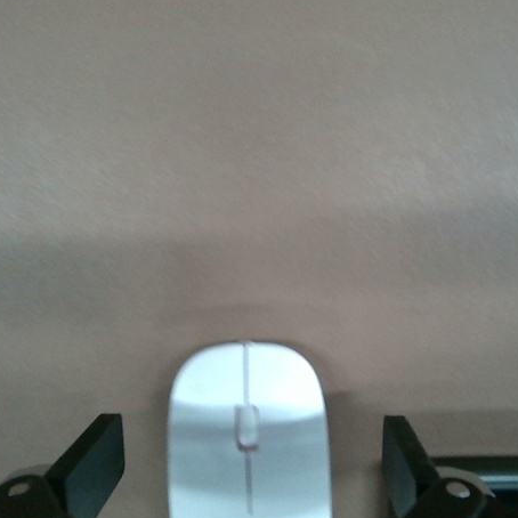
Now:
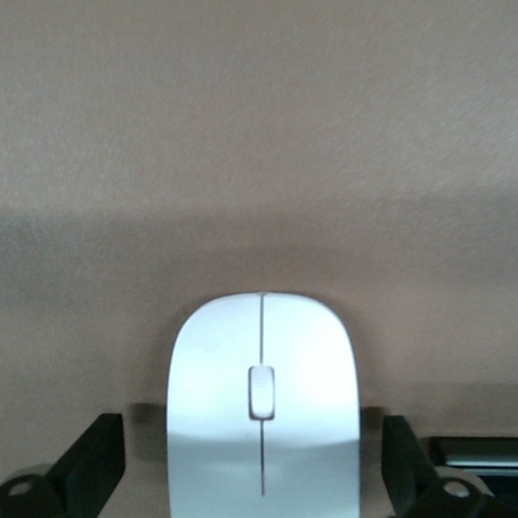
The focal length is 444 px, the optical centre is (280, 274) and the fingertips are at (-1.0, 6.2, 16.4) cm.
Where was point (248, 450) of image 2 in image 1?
[237, 475]
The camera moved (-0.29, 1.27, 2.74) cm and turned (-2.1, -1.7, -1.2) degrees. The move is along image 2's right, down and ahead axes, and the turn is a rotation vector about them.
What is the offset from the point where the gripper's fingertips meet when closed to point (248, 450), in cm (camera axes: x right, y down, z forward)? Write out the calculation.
Same point in image 1: (237, 475)
Lens distortion: small
Corrected for the turn = (237, 475) rotated by (2.1, 1.7, 1.2) degrees = (247, 454)
Shift in y = 454 - 450 = 4 px, too small to triangulate
Depth ~ 12.3 cm
Right of the camera = (x - centre x) * depth / focal length = (248 - 280) * 12.3 / 444 = -0.9 cm
Down from the camera = (y - centre y) * depth / focal length = (450 - 274) * 12.3 / 444 = 4.9 cm
From the fingertips = (right, down, depth) - fingertips = (-0.9, 4.9, 12.3) - (-1.0, 6.2, 16.4) = (0.1, -1.3, -4.1) cm
Between the fingers? maybe
